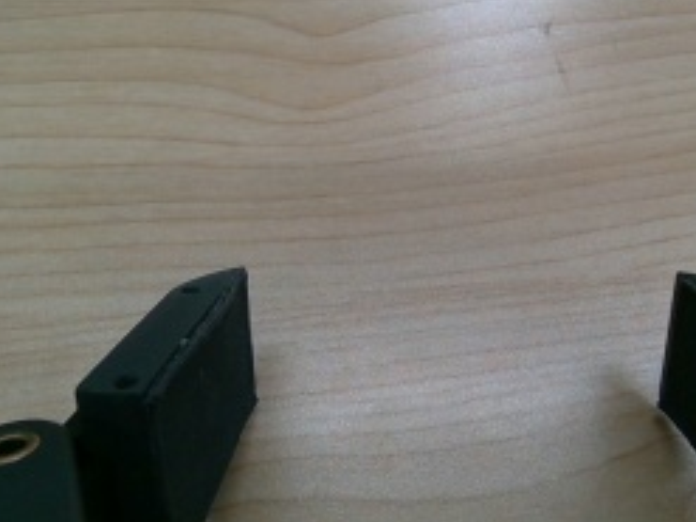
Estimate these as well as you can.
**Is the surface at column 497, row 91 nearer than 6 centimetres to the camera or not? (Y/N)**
N

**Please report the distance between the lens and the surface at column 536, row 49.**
14.6 centimetres

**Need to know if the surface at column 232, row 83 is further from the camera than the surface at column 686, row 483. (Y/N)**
Y

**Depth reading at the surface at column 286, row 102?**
13.9 centimetres

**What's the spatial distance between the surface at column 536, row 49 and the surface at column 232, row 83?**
7.3 centimetres

